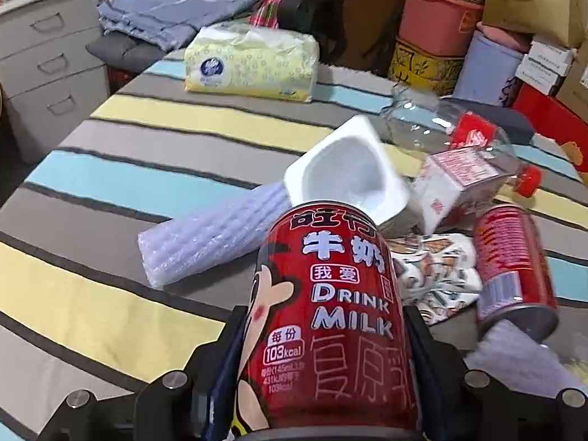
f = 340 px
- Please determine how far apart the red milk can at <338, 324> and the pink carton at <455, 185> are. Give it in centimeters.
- 15.0 cm or so.
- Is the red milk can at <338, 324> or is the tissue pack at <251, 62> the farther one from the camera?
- The tissue pack, I'd say.
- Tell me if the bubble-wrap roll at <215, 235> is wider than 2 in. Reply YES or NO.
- NO
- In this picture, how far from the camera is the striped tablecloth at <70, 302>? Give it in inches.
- About 5.7 in.
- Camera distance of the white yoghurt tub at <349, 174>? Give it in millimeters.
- It's roughly 179 mm from the lens.
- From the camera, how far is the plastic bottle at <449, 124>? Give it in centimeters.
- Roughly 26.4 cm.
